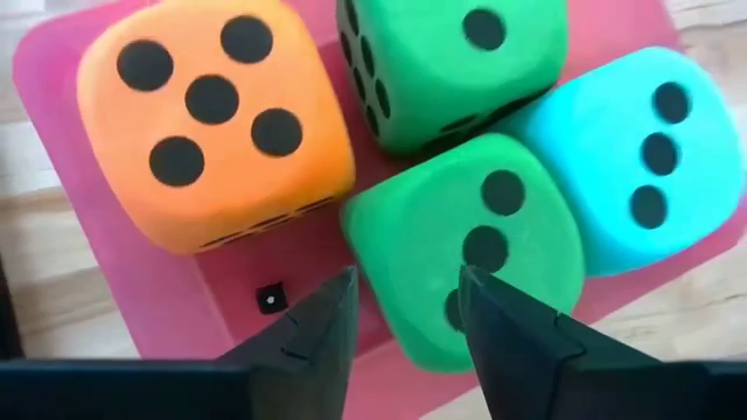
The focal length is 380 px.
Q: Cutting a strip off one side of this photo to lose the tiny dark bead at pixel 269,300 but keep the teal die at pixel 636,158, which side should I cut, right or left? Return JSON.
A: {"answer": "left"}
Q: Would the test x > width / 2 evaluate to true for the teal die at pixel 636,158? Return JSON.
A: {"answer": "yes"}
Q: To centre the orange die at pixel 215,123 in view, should the wrist camera pan right or left? Return JSON.
A: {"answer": "left"}
Q: Suppose someone stood far beyond both objects, looking straight back toward the camera. Which would be farther from them, the tiny dark bead at pixel 269,300 or the orange die at pixel 215,123? Return JSON.
A: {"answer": "the orange die"}
Q: Starting from the middle of the photo, should the arm slide right or left to avoid the orange die at pixel 215,123? Return JSON.
A: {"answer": "right"}
